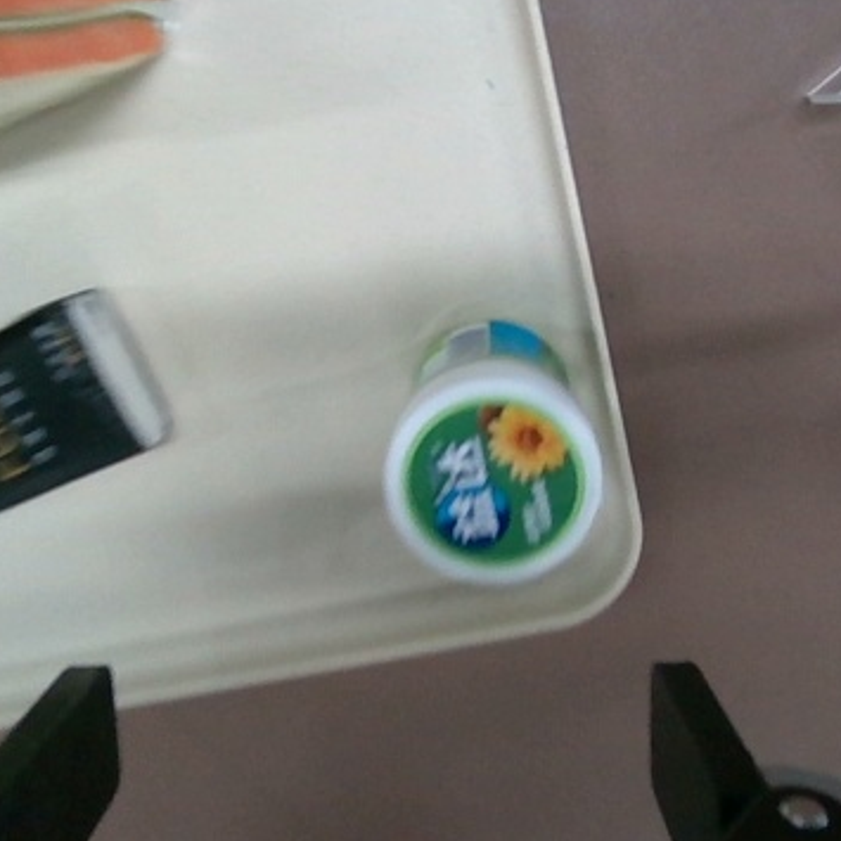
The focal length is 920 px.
[request] How far forward along the approach axis does the tray at column 330, row 185 sit relative to the gripper's fingertips in centimeters? No need to be exact.
[reply] 15 centimetres
[request] According to the camera on the gripper, do we move up or down to point at the tray at column 330, row 185?
[reply] up
[request] Where does the tray at column 330, row 185 sit, left or right, with respect to the gripper?
[reply] left
